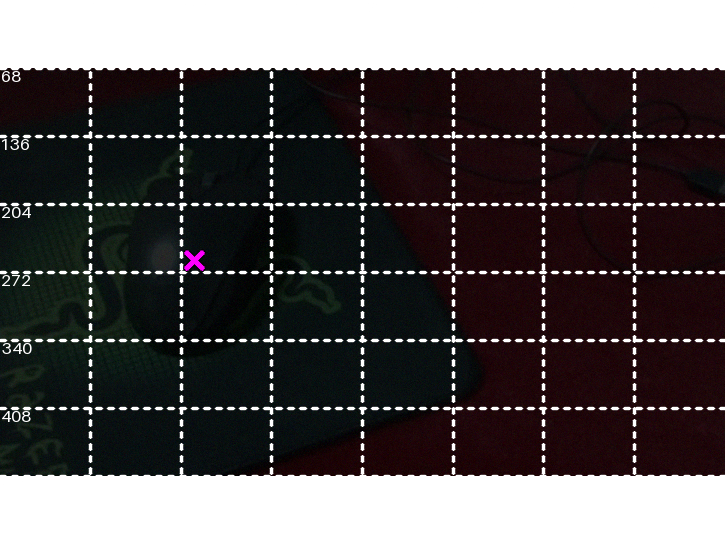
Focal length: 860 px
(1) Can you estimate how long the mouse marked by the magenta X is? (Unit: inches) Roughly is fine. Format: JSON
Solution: {"estimate_in": 4}
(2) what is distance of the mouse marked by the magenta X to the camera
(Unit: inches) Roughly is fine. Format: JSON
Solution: {"estimate_in": 16}
